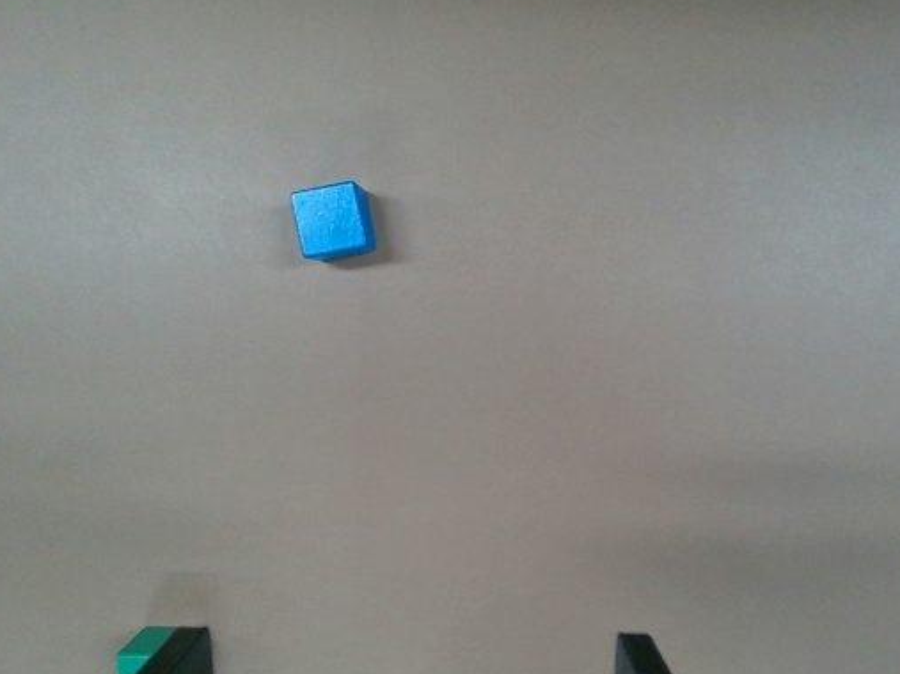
The blue block at (332, 211) is roughly 6 centimetres across.
